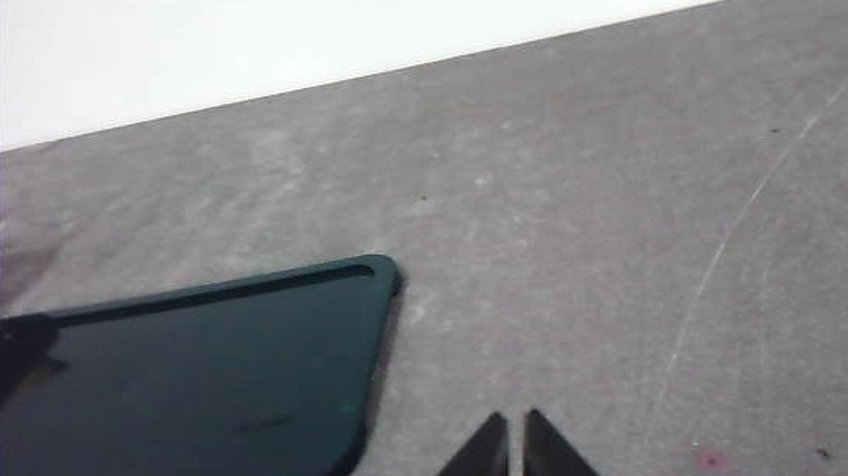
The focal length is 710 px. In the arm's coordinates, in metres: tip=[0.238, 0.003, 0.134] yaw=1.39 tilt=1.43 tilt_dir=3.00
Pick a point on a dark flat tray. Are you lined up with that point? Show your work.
Dark flat tray: at (184, 391)
Spot straight below the gripper: below the image
Error right in the image: about -0.187 m
Error up in the image: about 0.173 m
Image right, in the arm's axes = (cos(yaw), sin(yaw)) = (cos(1.39), sin(1.39)) = (0.180, 0.984)
Image up, in the arm's axes = (-sin(yaw), cos(yaw)) = (-0.984, 0.180)
Move = error right * image right + error up * image up = -0.187 * (0.180, 0.984) + 0.173 * (-0.984, 0.180) = (-0.204, -0.153) m
Goal = tip + move = (0.238, 0.003) + (-0.204, -0.153) = (0.034, -0.150) m
Distance to move = sqrt((-0.204)^2 + (-0.153)^2) = 0.255 m
Lined up (within 0.02 m)? 0.255 >= 0.02, so no
